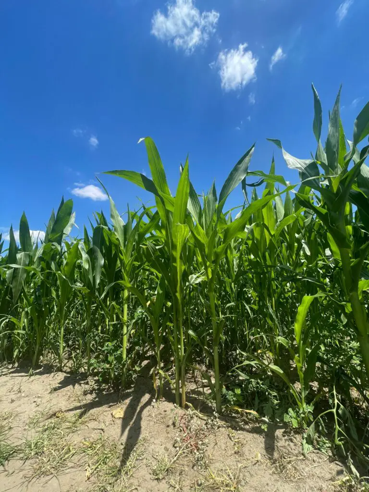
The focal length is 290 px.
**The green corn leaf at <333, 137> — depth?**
147.8 cm

